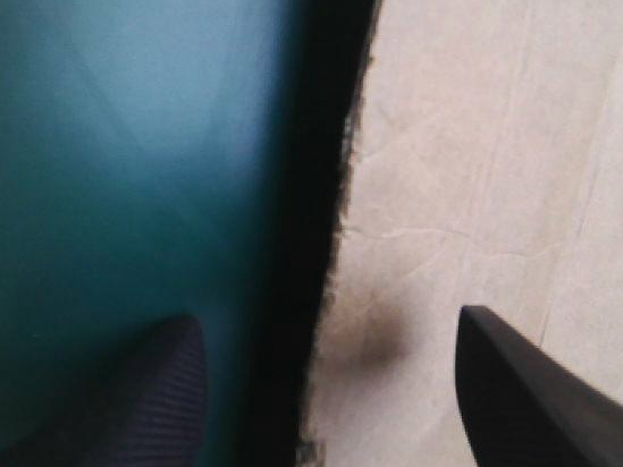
**Robot, is the teal-green cover at [101, 167] under 79mm from your finger tips?**
yes

